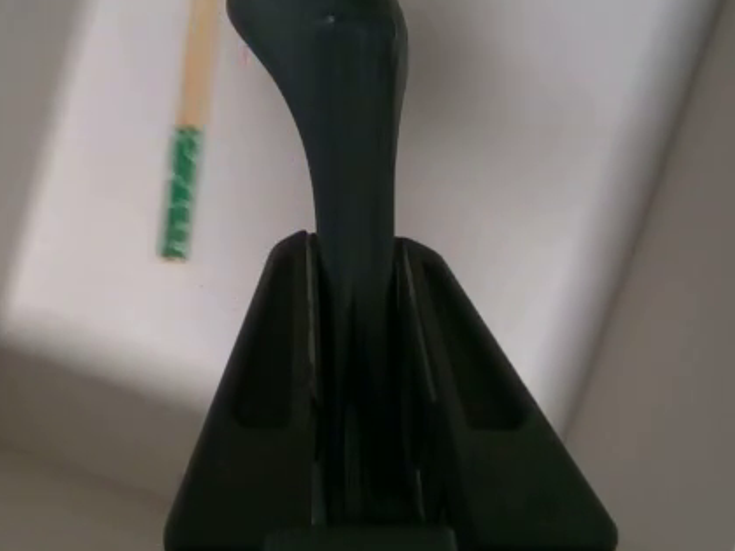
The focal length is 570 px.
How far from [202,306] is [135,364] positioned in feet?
0.170

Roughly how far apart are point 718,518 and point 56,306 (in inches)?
12.42

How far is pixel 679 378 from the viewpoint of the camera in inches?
9.09

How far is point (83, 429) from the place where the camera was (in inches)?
12.49

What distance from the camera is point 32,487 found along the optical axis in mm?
289

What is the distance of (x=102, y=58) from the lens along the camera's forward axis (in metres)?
0.292

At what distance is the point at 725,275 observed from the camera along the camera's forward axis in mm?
226

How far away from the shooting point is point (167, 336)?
0.312 meters

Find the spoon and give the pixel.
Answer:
(324,62)

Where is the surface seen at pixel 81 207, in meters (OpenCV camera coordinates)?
(-0.159, -0.038, 0.304)

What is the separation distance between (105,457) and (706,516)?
0.952ft

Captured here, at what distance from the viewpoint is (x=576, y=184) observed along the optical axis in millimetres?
303

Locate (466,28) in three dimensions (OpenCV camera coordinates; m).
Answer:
(0.049, -0.125, 0.295)

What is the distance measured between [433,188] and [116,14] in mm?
190

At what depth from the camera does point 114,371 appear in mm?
314
